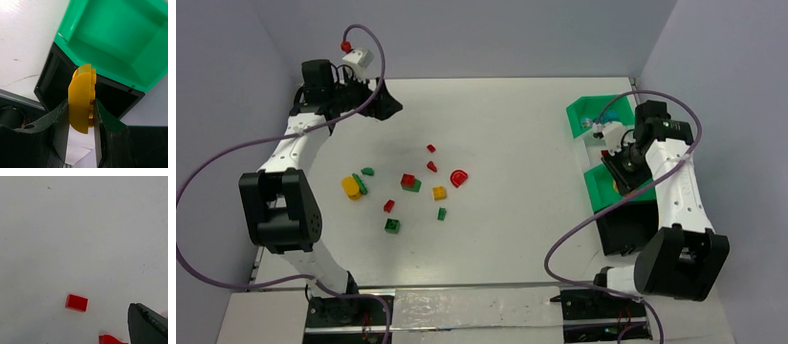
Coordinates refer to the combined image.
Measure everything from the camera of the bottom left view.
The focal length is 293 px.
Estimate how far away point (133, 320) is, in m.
0.144
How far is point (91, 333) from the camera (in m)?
0.357
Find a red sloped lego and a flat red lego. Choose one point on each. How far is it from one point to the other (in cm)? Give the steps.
Red sloped lego: pixel (113, 342), depth ≈ 34.8 cm
Flat red lego: pixel (77, 301), depth ≈ 35.4 cm
Gap across the image ≈ 6.4 cm
Depth gap = 35.4 - 34.8 = 0.6 cm
Distance = √(gap across the image² + depth gap²) = √(6.4² + 0.6²) = 6.4 cm
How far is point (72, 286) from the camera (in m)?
0.367
